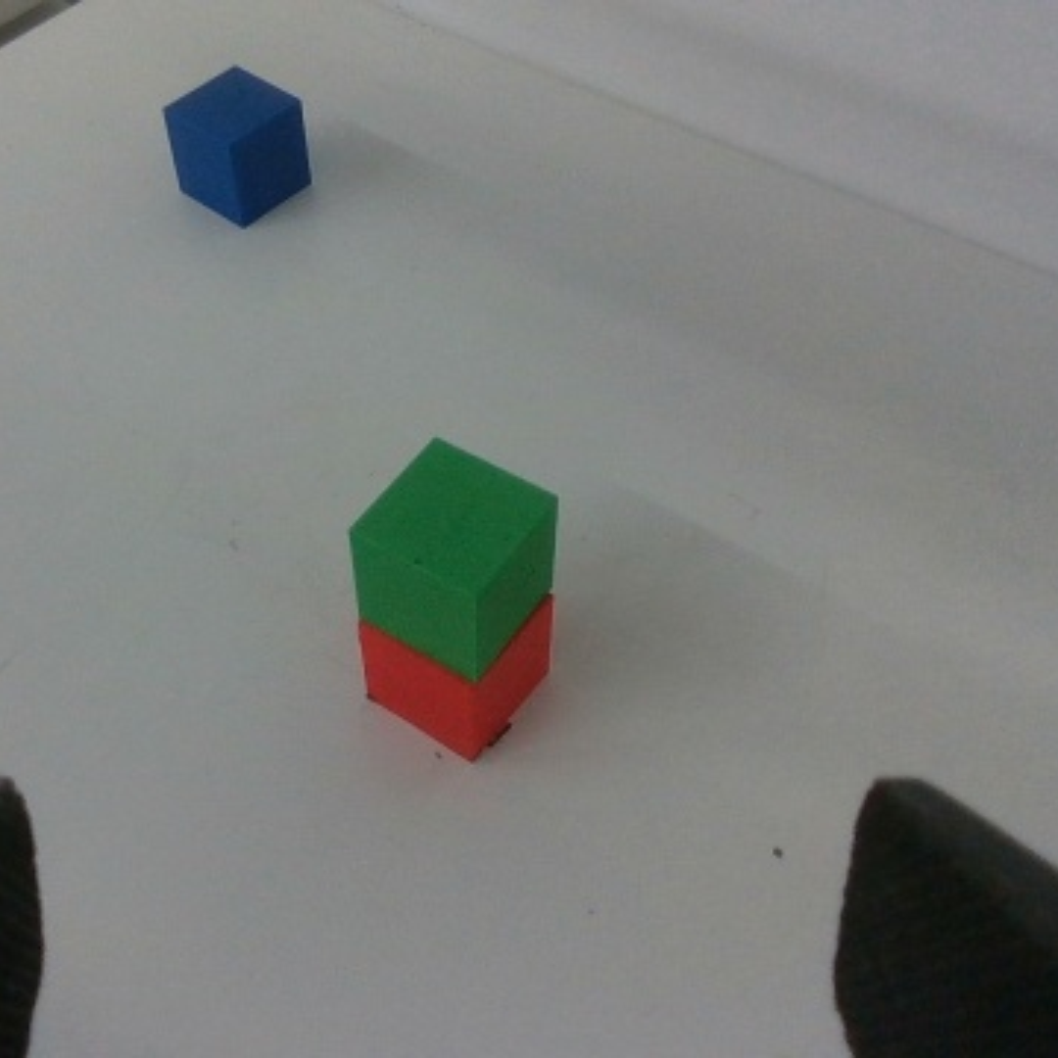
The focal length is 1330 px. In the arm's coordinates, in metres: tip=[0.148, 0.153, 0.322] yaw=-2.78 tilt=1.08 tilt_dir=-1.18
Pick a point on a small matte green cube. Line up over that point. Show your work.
Small matte green cube: pixel (456, 533)
Where the gripper would land: below the picture
Error right in the picture ≈ 0.009 m
Error up in the picture ≈ 0.228 m
Picture right, in the arm's axes = (cos(yaw), sin(yaw)) = (cos(-2.78), sin(-2.78)) = (-0.935, -0.354)
Picture up, in the arm's axes = (-sin(yaw), cos(yaw)) = (0.354, -0.935)
Move = error right * picture right + error up * picture up = 0.009 * (-0.935, -0.354) + 0.228 * (0.354, -0.935) = (0.072, -0.216) m
Target = tip + move = (0.148, 0.153) + (0.072, -0.216) = (0.220, -0.063) m
Distance to move = sqrt(0.072^2 + (-0.216)^2) = 0.228 m
Lined up already (within 0.02 m)? 0.228 >= 0.02, so no
